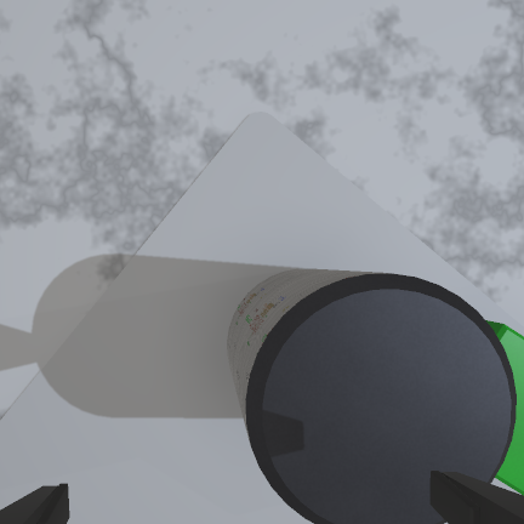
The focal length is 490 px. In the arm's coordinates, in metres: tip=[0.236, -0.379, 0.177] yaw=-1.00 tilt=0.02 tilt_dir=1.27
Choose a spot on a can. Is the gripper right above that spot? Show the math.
Can: at (368, 396)
Going straight down, the gripper lands at: (222, 360)
Error right in the picture ~ 0.034 m
Error up in the picture ~ 0.013 m, after correcting for the viewing angle (in raw pixels, the point is below the landing spot)
Picture right, in the arm's axes = (cos(yaw), sin(yaw)) = (cos(-1.00), sin(-1.00)) = (0.540, -0.841)
Picture up, in the arm's axes = (-sin(yaw), cos(yaw)) = (0.841, 0.540)
Move = error right * picture right + error up * picture up = 0.034 * (0.540, -0.841) + 0.013 * (0.841, 0.540) = (0.029, -0.022) m
Target = tip + move = (0.236, -0.379) + (0.029, -0.022) = (0.265, -0.401) m
Distance to move = sqrt(0.029**2 + (-0.022)**2) = 0.036 m
Lined up (within 0.02 m)? 0.036 >= 0.02, so no
